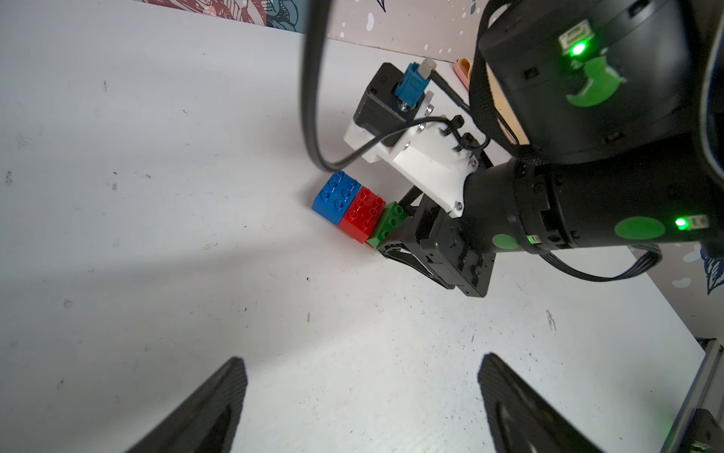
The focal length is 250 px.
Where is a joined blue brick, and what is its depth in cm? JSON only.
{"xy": [335, 197], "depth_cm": 26.7}
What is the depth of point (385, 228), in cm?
25.9
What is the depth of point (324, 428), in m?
0.201
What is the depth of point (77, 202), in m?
0.206
